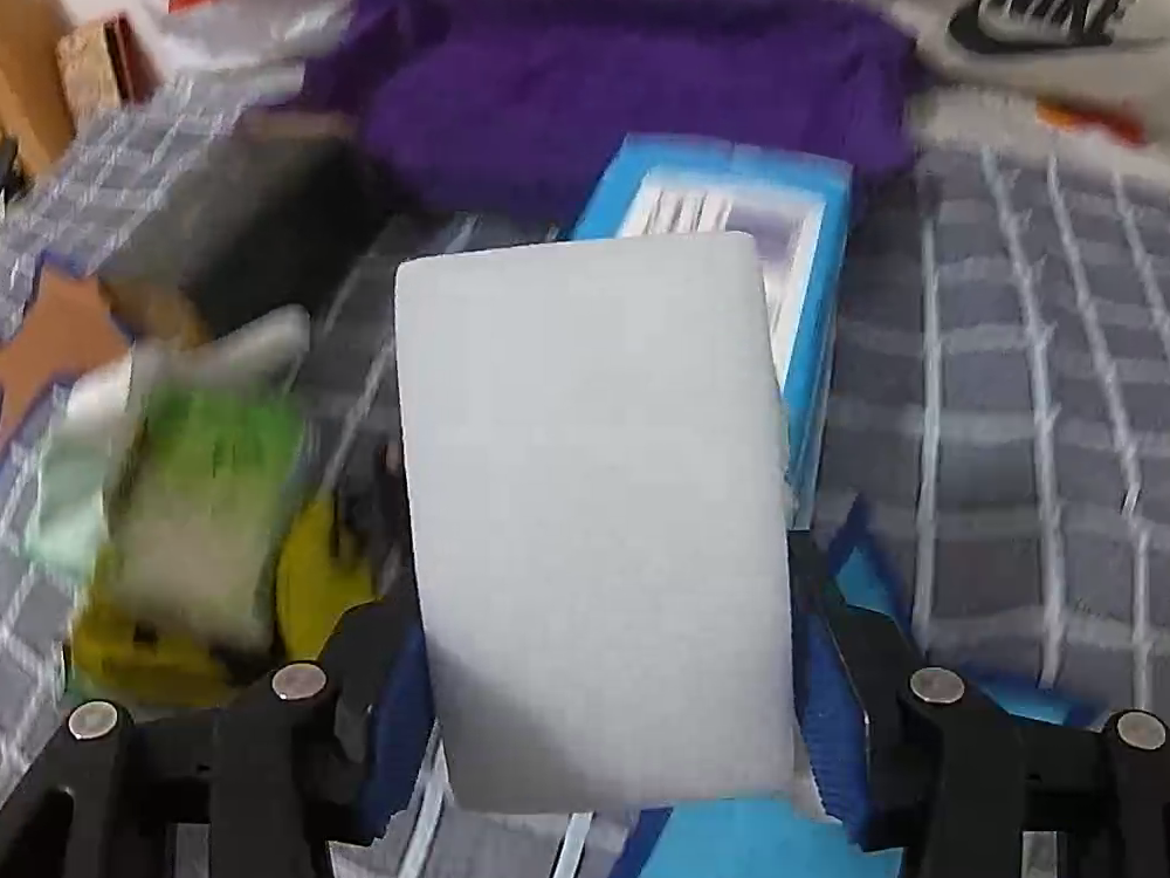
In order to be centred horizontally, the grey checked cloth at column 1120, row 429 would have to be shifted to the left.
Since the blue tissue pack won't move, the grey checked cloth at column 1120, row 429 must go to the left in the image to meet it.
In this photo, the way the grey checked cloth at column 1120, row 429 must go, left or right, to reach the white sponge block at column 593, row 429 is left.
